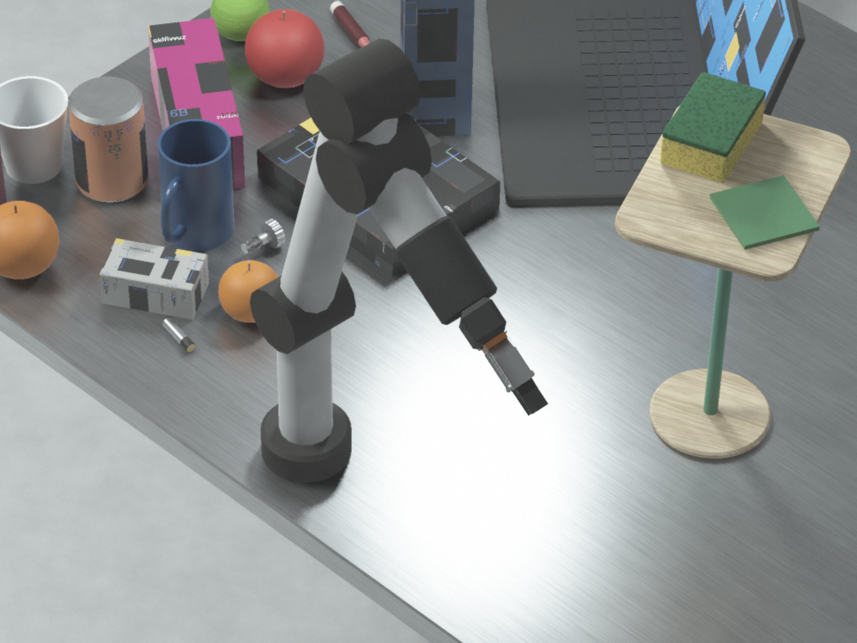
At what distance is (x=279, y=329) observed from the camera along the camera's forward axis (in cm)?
265.9

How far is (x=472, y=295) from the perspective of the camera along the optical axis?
242.0 cm

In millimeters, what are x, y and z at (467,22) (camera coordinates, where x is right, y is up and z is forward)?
(39, 299, 3035)

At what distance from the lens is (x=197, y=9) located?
15.289 ft

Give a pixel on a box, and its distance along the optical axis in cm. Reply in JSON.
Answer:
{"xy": [154, 279], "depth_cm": 292.0}

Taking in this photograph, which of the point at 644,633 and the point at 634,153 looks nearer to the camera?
the point at 644,633

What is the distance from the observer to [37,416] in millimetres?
4033

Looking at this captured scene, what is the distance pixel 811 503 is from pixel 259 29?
2.622ft

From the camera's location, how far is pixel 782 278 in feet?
8.433

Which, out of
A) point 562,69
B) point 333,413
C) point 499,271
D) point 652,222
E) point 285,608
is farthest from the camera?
point 285,608

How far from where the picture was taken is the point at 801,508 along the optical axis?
9.083 feet

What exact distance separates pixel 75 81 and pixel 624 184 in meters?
1.649

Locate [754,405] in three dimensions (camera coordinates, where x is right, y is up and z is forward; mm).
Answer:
(307, -79, 2852)

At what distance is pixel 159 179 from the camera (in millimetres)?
3084

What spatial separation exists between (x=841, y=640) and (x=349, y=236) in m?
0.561

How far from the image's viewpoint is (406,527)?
2.747 m

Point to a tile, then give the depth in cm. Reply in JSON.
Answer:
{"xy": [764, 212], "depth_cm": 261.5}

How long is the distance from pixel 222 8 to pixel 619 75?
0.425m

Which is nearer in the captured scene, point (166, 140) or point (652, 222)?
point (652, 222)
